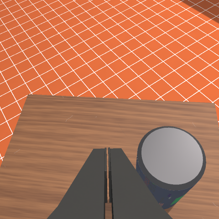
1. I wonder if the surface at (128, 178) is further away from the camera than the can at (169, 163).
Nope.
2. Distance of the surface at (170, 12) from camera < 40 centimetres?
Nope.
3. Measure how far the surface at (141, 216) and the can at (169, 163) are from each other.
15.4 centimetres.
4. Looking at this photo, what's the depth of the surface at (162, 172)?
20.5 centimetres.
